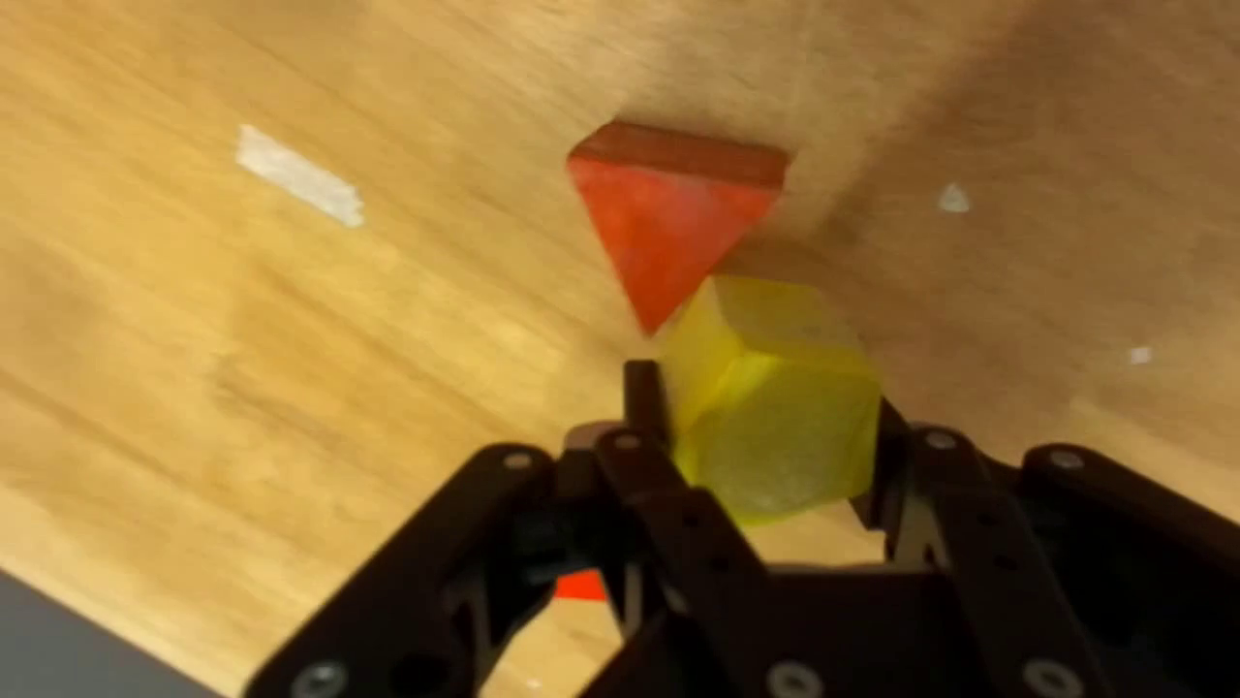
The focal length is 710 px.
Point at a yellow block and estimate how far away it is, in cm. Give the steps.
Position in the image: (768, 371)
Opposite edges: (669, 407), (877, 381)
Apparent size = √((877 − 669)² + (407 − 381)²) = 210 px
Physical size ≈ 3.9 cm
Distance from the camera = focal length × physical size / apparent size = 710 × 3.9 / 210 = 13.2 cm
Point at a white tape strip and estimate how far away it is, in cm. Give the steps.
Position in the image: (264, 156)
Opposite edges: (238, 141), (361, 214)
Apparent size = √((361 − 238)² + (214 − 141)²) = 143 px
Physical size ≈ 4.4 cm
Distance from the camera = focal length × physical size / apparent size = 710 × 4.4 / 143 = 21.8 cm
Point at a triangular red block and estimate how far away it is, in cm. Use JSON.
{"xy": [678, 190], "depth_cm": 15.6}
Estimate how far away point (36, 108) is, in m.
0.231
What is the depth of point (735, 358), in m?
0.125
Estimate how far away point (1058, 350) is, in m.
0.186
